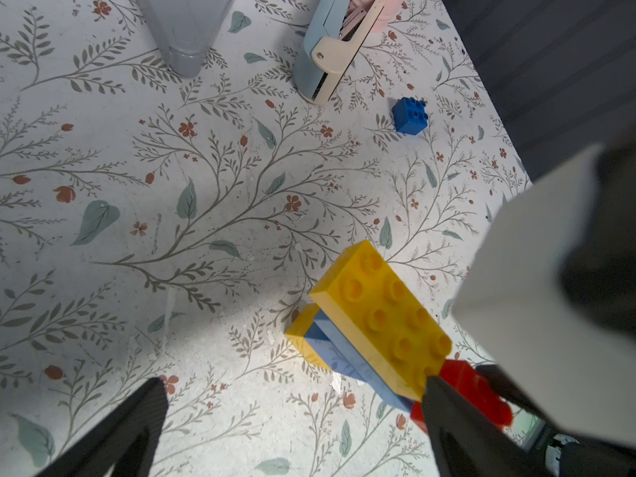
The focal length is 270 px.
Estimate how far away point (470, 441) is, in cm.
7.1
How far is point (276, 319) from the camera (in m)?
0.217
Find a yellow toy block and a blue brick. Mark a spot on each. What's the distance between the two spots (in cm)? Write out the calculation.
Yellow toy block: pixel (360, 293), depth ≈ 11.7 cm
Blue brick: pixel (410, 118), depth ≈ 31.2 cm
Gap across the image ≈ 18.8 cm
Depth gap = 31.2 - 11.7 = 19.5 cm
Distance = sqrt(gap across the image^2 + depth gap^2) = sqrt(18.8^2 + 19.5^2) = 27.1 cm
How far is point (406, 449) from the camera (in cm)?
23.5
